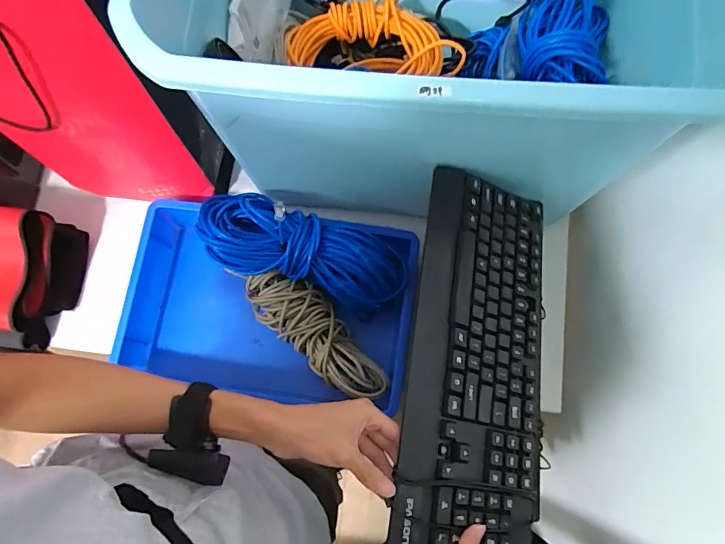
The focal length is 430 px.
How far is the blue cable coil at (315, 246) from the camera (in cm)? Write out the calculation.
Endpoints: (197, 216), (406, 283)
Actual size ≈ 32.4 cm
Apparent size = √((406 − 197)² + (283 − 216)²) = 219 px
Depth = focal length × actual size ÷ apparent size = 430 × 32.4 ÷ 219 = 63.6 cm
